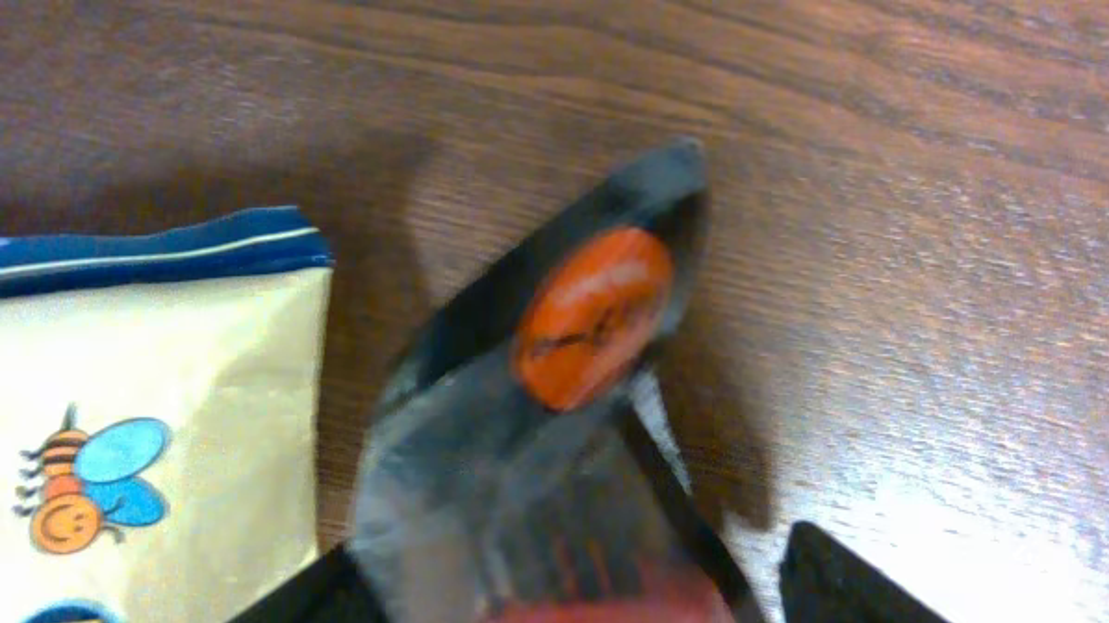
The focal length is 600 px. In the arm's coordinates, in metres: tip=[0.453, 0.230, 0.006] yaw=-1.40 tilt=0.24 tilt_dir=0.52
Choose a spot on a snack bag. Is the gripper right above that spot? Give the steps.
Snack bag: at (162, 325)
Where the gripper would land: (587, 553)
Gap right in the image ≈ -0.057 m
Gap up in the image ≈ 0.037 m
Image right, in the arm's axes = (cos(yaw), sin(yaw)) = (cos(-1.40), sin(-1.40)) = (0.170, -0.985)
Image up, in the arm's axes = (-sin(yaw), cos(yaw)) = (0.985, 0.170)
Move = gap right * image right + gap up * image up = -0.057 * (0.170, -0.985) + 0.037 * (0.985, 0.170) = (0.027, 0.062) m
Target = tip + move = (0.453, 0.230) + (0.027, 0.062) = (0.480, 0.292) m
Distance to move = sqrt(0.027^2 + 0.062^2) = 0.068 m
Lined up (within 0.02 m)? 0.068 >= 0.02, so no
